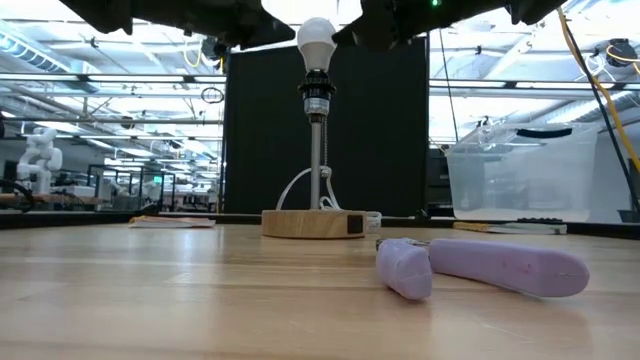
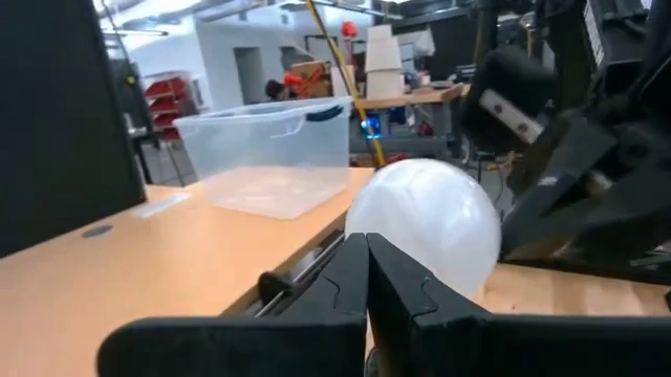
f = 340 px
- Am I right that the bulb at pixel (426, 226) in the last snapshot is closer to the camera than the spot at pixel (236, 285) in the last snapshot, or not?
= Yes.
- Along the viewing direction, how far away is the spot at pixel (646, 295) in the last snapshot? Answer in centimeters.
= 45.7
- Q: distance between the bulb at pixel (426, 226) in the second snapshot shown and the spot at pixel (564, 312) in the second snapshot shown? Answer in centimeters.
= 44.1
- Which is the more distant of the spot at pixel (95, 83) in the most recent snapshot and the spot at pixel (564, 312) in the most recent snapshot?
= spot at pixel (95, 83) in the most recent snapshot
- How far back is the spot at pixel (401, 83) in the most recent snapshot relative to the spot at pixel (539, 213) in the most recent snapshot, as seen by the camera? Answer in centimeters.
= 221.7
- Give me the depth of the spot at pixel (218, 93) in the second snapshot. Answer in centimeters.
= 597.3
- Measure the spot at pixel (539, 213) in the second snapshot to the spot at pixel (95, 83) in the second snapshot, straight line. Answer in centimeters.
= 119.7
